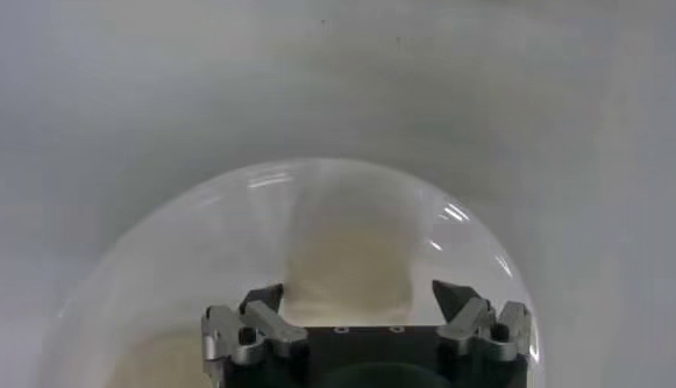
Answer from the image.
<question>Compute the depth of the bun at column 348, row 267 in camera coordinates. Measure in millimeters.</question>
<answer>Roughly 245 mm.</answer>
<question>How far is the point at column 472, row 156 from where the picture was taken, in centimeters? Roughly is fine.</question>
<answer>27 cm from the camera.</answer>
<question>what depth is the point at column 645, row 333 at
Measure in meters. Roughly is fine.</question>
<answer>Roughly 0.31 m from the viewpoint.</answer>
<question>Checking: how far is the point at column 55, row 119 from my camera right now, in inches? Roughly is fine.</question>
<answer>8 in or so.</answer>
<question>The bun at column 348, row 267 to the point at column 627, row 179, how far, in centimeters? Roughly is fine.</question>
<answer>My estimate is 24 cm.</answer>
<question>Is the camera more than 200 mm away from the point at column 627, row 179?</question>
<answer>yep</answer>
